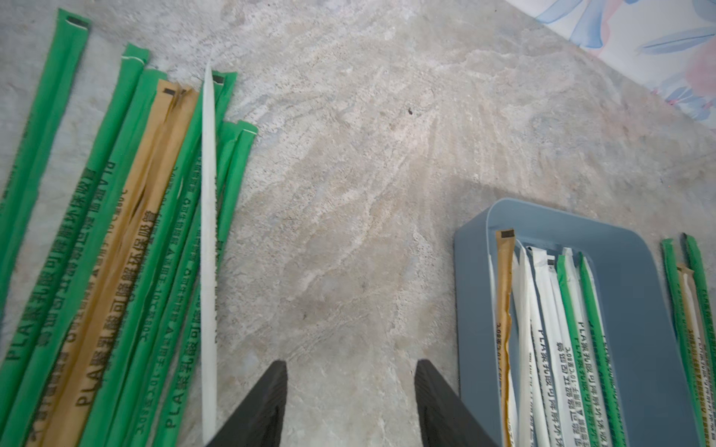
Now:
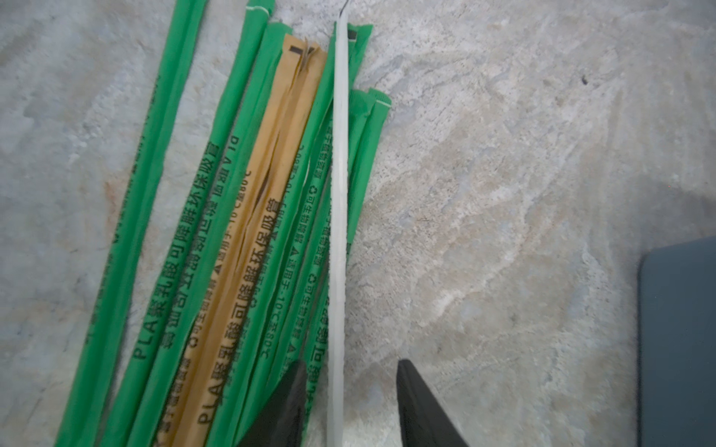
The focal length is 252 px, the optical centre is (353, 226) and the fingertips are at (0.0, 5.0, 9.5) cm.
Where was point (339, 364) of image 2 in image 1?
[209, 335]
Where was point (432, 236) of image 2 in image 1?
[296, 230]
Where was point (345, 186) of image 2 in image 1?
[212, 197]
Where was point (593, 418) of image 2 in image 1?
[426, 350]
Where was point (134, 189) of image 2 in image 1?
[6, 212]
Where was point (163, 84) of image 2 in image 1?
[36, 121]
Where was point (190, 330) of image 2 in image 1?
[68, 328]
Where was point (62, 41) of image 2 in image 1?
out of view
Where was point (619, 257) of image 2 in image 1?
[440, 234]
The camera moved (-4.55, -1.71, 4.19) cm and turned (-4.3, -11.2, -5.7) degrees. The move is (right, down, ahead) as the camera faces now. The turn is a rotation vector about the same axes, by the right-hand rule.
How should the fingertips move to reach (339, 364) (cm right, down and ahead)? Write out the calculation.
Same point in image 1: (209, 335)
Lens distortion: small
With the camera's turn undone = (209, 335) rotated by (4.3, 11.2, 5.7) degrees = (263, 294)
Shift in x = 263 - 339 = -76 px
Pixels from centre = 263 - 353 = -90 px
Depth = (focal length × move right - pixels from centre × move ahead) / shift = (252 × (-4.55) - (-90) × 4.19) / (-76) = (-1146.6 - (-377.1)) / (-76) = -769.5 / (-76) = 10.1 cm
Right of the camera ≈ -0.6 cm
Down from the camera ≈ 5.1 cm
Offset = (right, down, depth) - fingertips = (-0.6, 5.1, 10.1) - (0.0, 5.0, 9.5) = (-0.6, 0.1, 0.6) cm
If I closed now, would that point be between the fingertips? maybe
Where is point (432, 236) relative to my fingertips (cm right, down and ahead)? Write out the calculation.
Same point in image 1: (296, 230)
Lens distortion: small
With the camera's turn undone = (296, 230) rotated by (4.3, 11.2, 5.7) degrees = (347, 208)
Shift in x = 347 - 432 = -85 px
Pixels from centre = 347 - 353 = -6 px
Depth = (focal length × move right - pixels from centre × move ahead) / shift = (252 × (-4.55) - (-6) × 4.19) / (-85) = (-1146.6 - (-25.14)) / (-85) = -1121.46 / (-85) = 13.2 cm
Right of the camera = (x - centre x) × depth / focal length = (432 - 353) × 13.2 / 252 = 4.1 cm
Down from the camera = (y - centre y) × depth / focal length = (236 - 226) × 13.2 / 252 = 0.5 cm
Offset = (right, down, depth) - fingertips = (4.1, 0.5, 13.2) - (0.0, 5.0, 9.5) = (4.1, -4.5, 3.7) cm
If I closed now, would that point be between the fingertips? no
